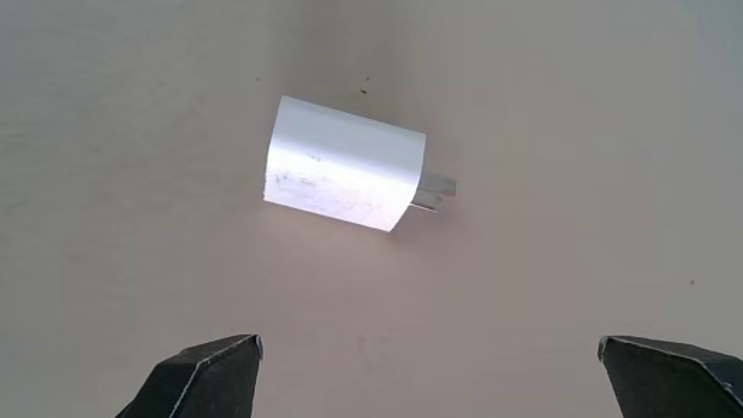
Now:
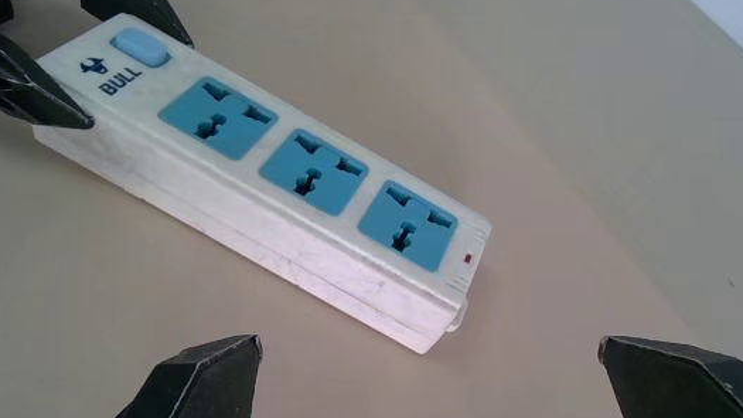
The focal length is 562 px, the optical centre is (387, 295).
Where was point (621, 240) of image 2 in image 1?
out of view
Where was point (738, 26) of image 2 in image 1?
out of view
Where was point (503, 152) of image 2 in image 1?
out of view
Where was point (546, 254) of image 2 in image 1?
out of view
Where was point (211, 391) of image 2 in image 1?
on the gripper
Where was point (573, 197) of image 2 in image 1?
out of view
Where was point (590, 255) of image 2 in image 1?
out of view
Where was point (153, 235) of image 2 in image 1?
out of view
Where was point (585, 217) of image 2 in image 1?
out of view
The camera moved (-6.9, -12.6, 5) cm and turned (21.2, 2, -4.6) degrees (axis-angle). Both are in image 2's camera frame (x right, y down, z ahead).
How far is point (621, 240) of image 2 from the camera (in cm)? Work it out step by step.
Same point in image 1: out of view, so can't triangulate
Depth ~ 34.3 cm
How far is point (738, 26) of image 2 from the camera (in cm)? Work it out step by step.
Same point in image 1: out of view, so can't triangulate
Depth ~ 54.0 cm
